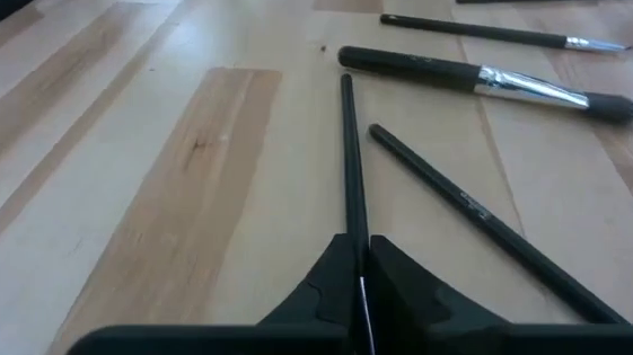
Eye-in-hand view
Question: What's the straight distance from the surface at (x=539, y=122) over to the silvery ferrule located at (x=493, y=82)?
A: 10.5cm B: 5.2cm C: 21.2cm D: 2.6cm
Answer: D

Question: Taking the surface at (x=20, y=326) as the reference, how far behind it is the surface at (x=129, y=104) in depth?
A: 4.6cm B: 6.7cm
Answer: B

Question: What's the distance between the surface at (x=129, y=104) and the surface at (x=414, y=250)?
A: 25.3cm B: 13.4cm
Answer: B

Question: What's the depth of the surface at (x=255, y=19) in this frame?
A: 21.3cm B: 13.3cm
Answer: A

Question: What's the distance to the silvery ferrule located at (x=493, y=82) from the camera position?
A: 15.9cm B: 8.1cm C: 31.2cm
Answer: A

